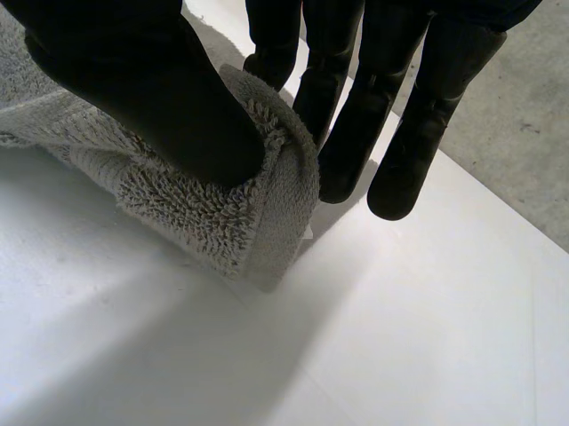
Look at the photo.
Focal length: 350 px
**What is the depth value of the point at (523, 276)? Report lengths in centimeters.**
39.1

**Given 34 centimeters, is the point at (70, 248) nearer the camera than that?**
Yes

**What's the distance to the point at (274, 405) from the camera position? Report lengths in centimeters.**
15.7

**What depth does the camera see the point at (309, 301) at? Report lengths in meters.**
0.208

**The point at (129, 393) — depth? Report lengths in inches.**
5.2

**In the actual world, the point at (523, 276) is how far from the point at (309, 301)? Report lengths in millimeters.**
315

